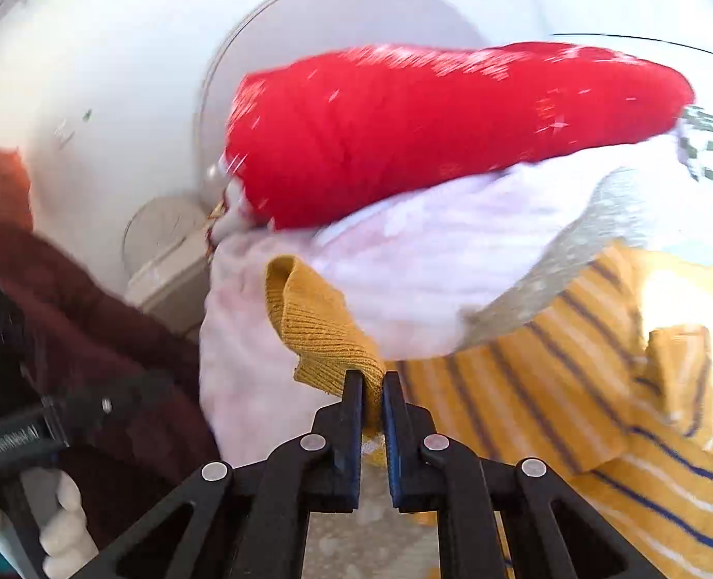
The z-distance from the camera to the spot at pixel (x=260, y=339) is 33.9 cm.
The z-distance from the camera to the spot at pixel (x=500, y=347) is 23.7 cm.
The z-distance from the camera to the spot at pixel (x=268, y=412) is 26.4 cm.
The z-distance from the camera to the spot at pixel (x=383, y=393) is 11.0 cm.
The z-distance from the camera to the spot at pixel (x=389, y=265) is 37.7 cm.
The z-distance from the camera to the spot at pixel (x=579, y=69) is 34.0 cm.
